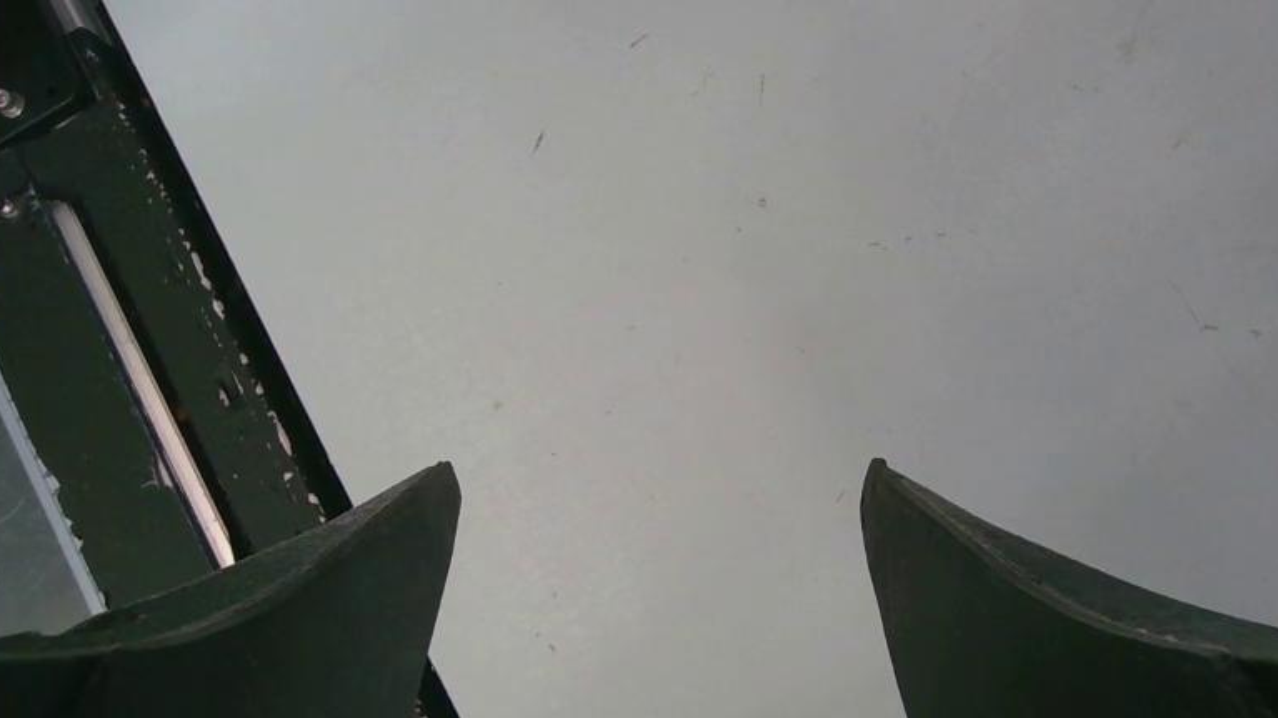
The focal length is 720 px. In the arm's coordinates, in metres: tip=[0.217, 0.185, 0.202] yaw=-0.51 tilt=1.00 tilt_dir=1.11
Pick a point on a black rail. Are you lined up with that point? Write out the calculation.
Black rail: pixel (144, 329)
Spot straight below the gripper: (691, 476)
Error right in the image ≈ -0.283 m
Error up in the image ≈ 0.076 m
Image right, in the arm's axes = (cos(yaw), sin(yaw)) = (cos(-0.51), sin(-0.51)) = (0.873, -0.488)
Image up, in the arm's axes = (-sin(yaw), cos(yaw)) = (0.488, 0.873)
Move = error right × image right + error up × image up = -0.283 × (0.873, -0.488) + 0.076 × (0.488, 0.873) = (-0.210, 0.204) m
Goal = tip + move = (0.217, 0.185) + (-0.210, 0.204) = (0.007, 0.389) m
Length of the move = √((-0.210)² + 0.204²) = 0.293 m
Lined up (within 0.02 m)? 0.293 ≥ 0.02, so no
